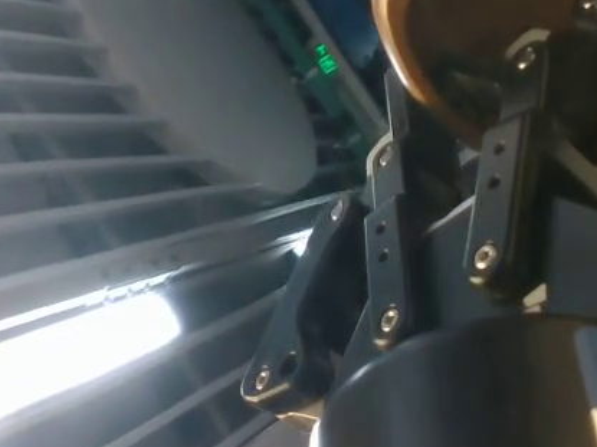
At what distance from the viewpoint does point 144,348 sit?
92.88 inches

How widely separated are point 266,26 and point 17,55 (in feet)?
5.743

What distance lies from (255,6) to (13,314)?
2.886 m

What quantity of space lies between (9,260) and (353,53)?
248.4cm

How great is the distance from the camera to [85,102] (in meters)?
3.248

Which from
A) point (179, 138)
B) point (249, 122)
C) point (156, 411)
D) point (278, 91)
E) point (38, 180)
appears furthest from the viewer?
point (278, 91)

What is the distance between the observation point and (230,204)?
346.9 cm

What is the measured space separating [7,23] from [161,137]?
678mm

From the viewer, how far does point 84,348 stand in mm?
2176

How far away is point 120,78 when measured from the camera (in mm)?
3349

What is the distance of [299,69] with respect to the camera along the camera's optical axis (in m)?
4.527

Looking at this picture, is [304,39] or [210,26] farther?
[304,39]

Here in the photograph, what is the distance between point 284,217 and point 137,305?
45.11 inches

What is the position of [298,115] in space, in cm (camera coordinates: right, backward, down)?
(0.0, -428.6, -53.2)

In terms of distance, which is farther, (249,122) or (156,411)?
(249,122)

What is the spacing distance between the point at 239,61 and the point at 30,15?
111.5 cm

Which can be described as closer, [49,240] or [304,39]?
[49,240]

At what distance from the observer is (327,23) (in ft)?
14.897

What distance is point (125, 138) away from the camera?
3285 mm

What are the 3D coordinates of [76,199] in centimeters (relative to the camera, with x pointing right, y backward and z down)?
(-71.5, -286.8, -8.0)

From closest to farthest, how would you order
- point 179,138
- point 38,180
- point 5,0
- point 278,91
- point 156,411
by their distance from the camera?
point 156,411, point 38,180, point 5,0, point 179,138, point 278,91

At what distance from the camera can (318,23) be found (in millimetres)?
4498

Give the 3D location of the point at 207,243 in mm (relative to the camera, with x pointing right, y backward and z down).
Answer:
(-295, -2861, 65)
